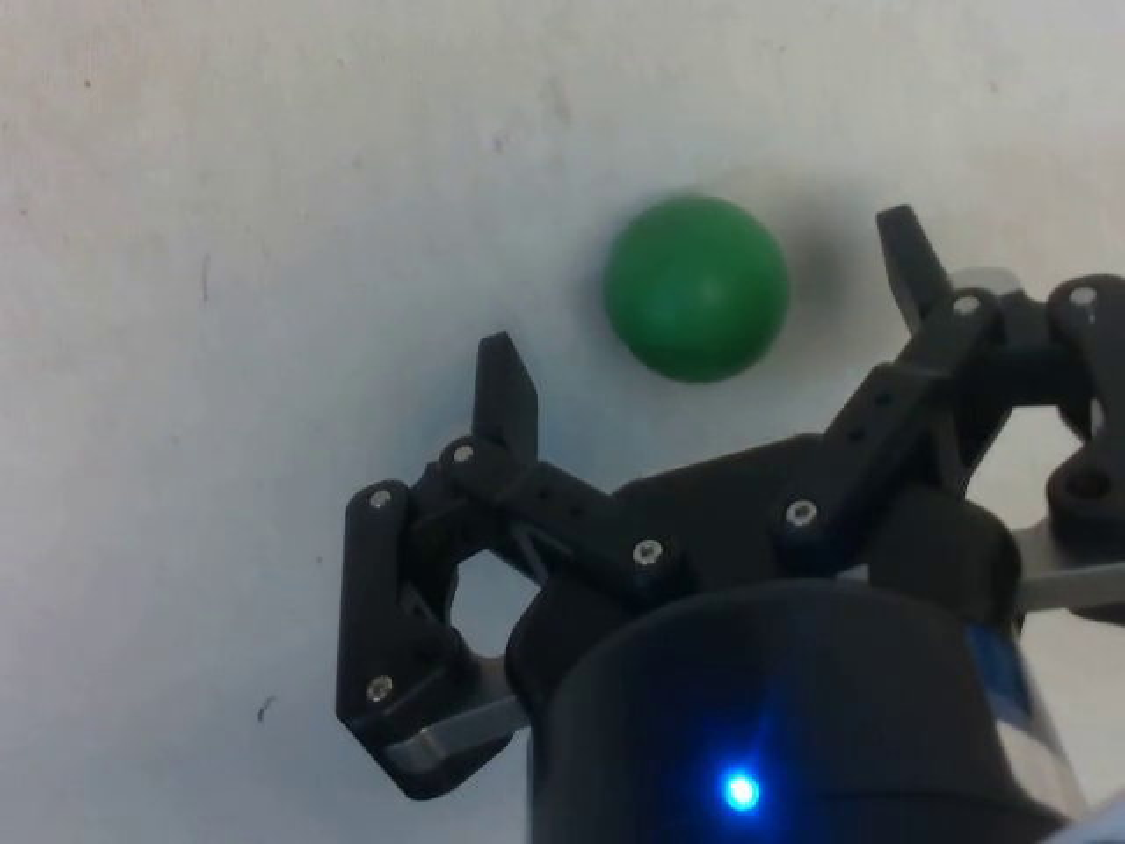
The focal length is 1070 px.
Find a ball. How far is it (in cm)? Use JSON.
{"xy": [695, 289], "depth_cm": 23.8}
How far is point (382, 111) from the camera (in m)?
0.25
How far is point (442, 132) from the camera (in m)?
0.25
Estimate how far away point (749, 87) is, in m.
0.25
